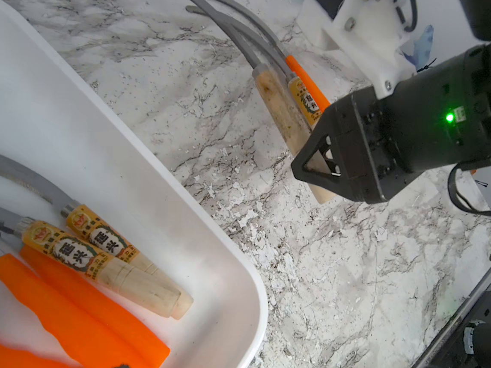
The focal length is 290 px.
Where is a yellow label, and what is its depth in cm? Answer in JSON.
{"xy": [85, 224], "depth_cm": 24.7}
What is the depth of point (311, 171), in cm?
24.4
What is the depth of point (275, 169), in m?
0.375
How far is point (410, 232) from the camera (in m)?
0.452
